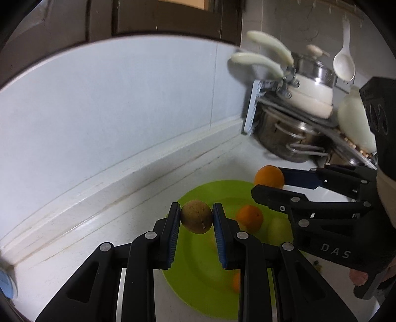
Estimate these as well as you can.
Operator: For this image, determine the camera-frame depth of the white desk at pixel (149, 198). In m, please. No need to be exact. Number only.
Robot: 0.25
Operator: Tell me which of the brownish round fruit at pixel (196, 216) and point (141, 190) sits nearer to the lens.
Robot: brownish round fruit at pixel (196, 216)
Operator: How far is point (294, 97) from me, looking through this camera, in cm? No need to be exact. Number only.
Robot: 28
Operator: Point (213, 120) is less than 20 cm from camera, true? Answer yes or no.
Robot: No
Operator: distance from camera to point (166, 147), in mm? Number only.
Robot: 278
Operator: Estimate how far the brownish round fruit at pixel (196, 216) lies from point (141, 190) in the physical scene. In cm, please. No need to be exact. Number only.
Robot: 19
